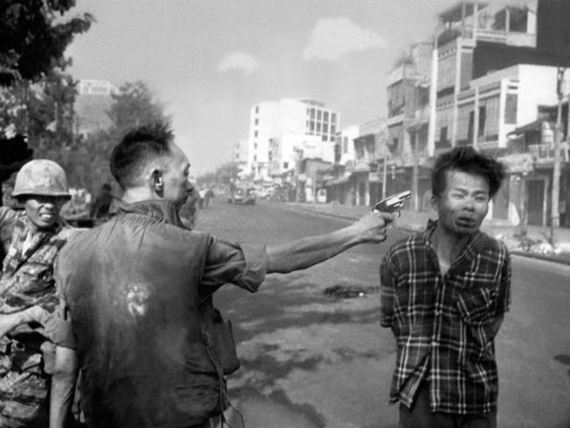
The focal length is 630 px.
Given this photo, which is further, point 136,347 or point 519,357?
point 519,357

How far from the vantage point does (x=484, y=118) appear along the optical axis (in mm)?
34000

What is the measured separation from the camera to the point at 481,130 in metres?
34.2

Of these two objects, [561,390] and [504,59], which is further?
[504,59]

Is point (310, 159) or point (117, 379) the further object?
point (310, 159)

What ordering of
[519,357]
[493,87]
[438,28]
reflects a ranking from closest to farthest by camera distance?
[519,357], [493,87], [438,28]

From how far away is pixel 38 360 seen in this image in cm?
287

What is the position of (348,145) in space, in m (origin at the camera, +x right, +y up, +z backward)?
(5.79, 6.27, -57.78)

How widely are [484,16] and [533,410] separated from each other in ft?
138

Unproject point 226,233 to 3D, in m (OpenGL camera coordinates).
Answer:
(-1.74, -0.59, -18.95)

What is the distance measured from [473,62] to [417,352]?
37.6 meters

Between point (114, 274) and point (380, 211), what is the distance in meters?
0.91

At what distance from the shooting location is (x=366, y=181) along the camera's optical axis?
5016 centimetres

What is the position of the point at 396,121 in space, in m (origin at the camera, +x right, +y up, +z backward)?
(8.18, 6.77, -46.38)

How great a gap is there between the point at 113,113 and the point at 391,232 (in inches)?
1259

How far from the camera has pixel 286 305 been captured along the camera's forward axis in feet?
27.6

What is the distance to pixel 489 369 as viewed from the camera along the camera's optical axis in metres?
2.46

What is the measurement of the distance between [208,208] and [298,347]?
29.6 metres

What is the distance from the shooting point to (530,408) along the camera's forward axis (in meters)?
4.52

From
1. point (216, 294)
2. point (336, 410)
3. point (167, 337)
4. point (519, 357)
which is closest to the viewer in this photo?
point (167, 337)

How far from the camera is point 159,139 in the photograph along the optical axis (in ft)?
6.93

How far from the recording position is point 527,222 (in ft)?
97.7

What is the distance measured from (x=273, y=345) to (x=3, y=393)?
348cm
